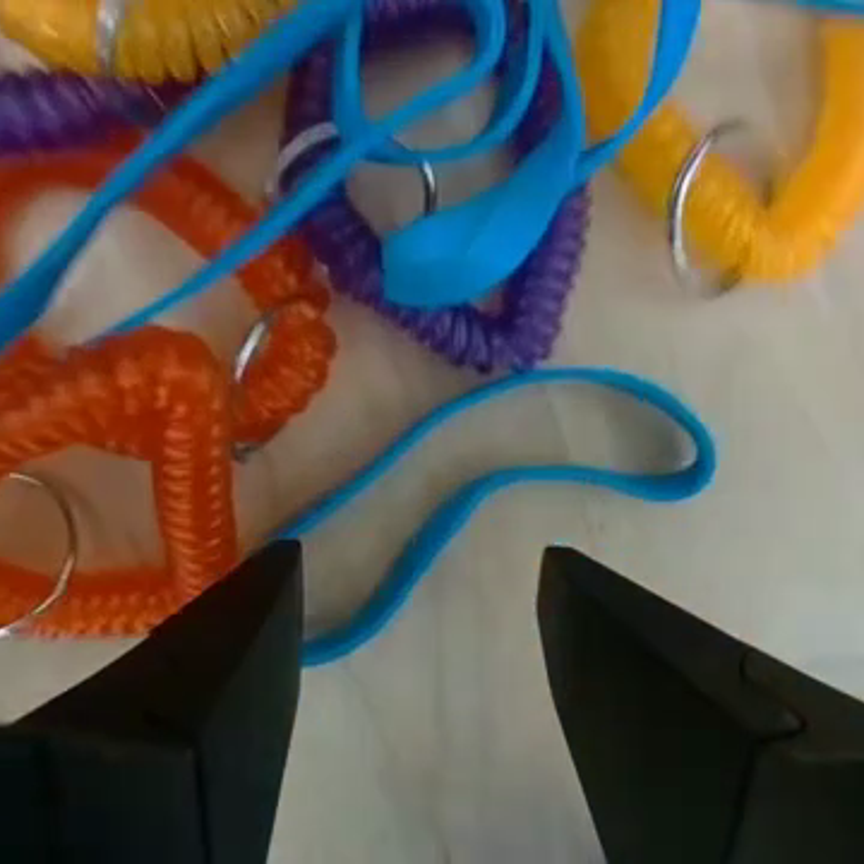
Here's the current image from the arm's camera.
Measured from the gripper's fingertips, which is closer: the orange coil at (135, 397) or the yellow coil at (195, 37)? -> the orange coil
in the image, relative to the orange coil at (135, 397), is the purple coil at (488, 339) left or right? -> right
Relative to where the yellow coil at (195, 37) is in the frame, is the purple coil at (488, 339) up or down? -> down
